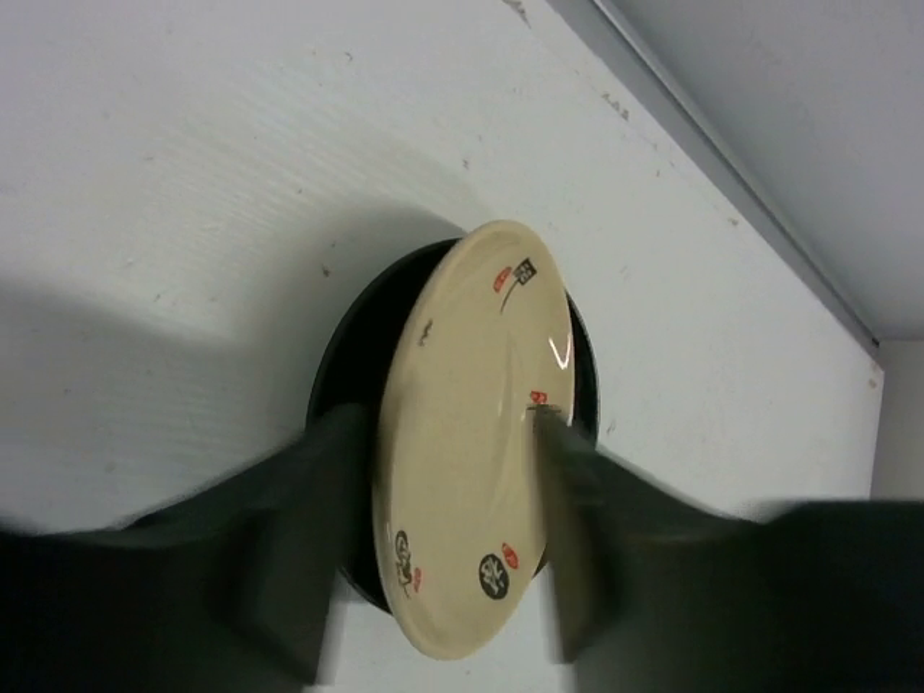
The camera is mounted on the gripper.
The beige plate located at (482, 354) lies roughly 4 cm from the fingertips.
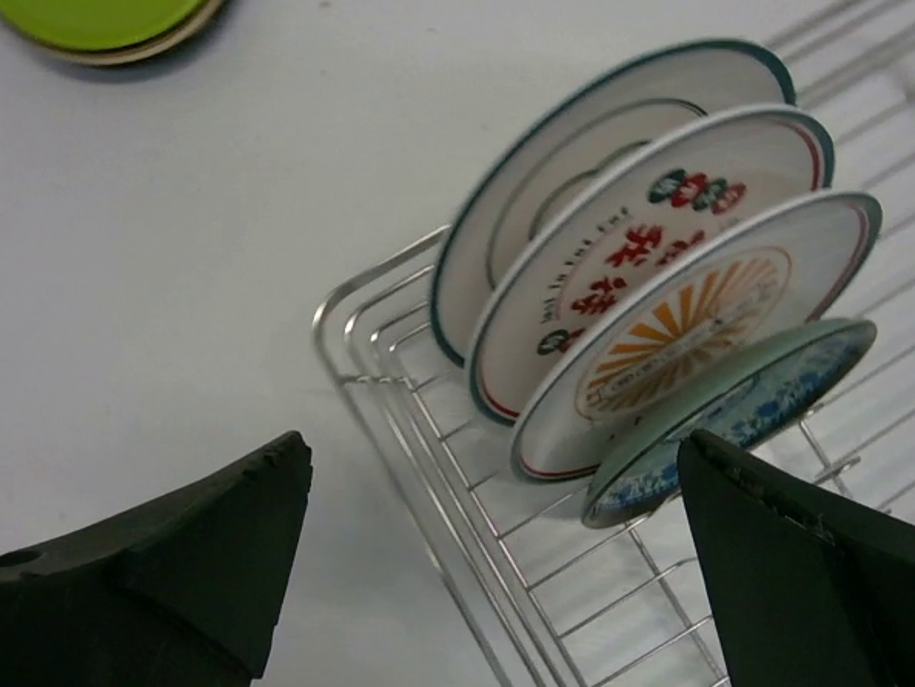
The dish rack located at (590, 621) lies roughly 22 cm from the fingertips.
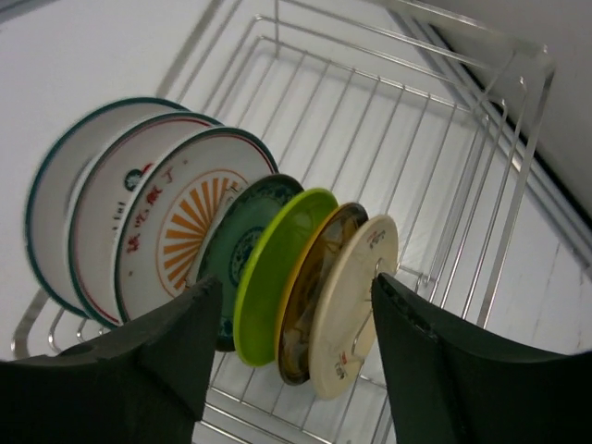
The plate located at (284, 238) lies roughly 10 cm from the fingertips.
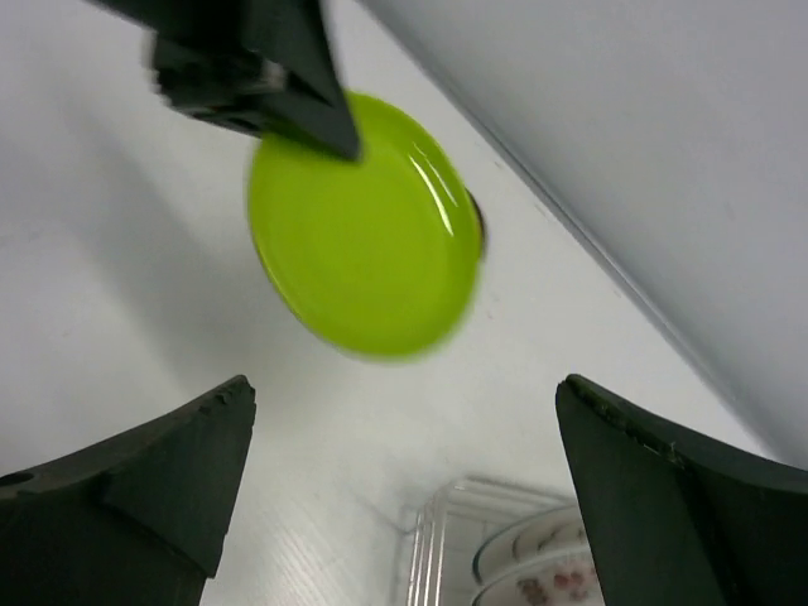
The lime plate located at (369, 243) lies roughly 15 cm from the fingertips.
